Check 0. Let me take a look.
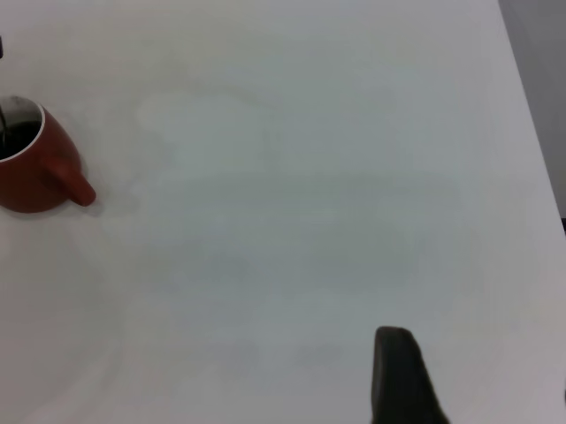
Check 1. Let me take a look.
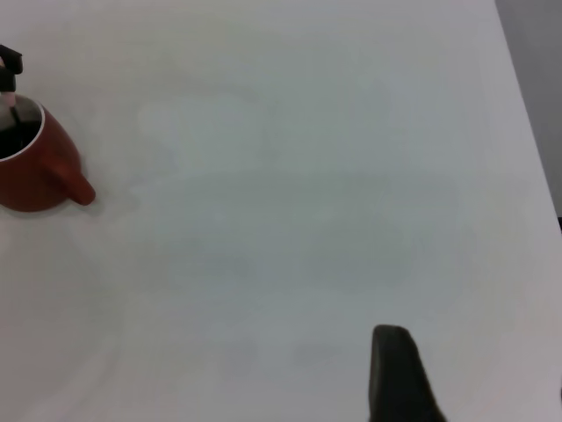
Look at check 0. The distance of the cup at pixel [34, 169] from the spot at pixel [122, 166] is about 10.2 centimetres.
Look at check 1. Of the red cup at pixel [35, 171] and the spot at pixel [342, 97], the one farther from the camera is the spot at pixel [342, 97].
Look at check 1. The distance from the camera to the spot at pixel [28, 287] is 50.1 centimetres.
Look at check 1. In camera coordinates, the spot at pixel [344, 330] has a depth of 48.1 centimetres.
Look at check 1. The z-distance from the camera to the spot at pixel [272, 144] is 58.1 centimetres.
